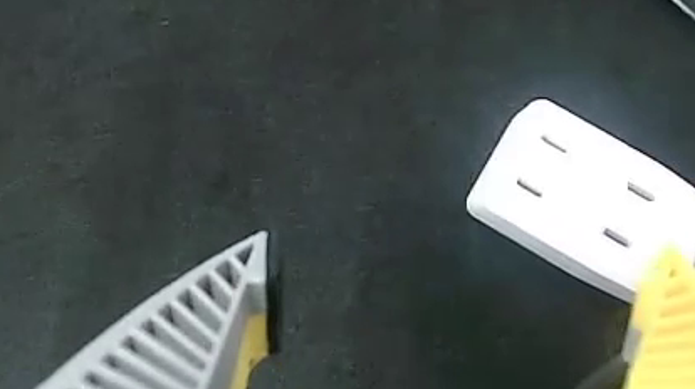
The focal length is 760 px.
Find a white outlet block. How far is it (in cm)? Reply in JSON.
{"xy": [561, 188], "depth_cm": 17.2}
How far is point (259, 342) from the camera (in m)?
0.120
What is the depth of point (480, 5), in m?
0.201
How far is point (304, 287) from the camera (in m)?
0.186
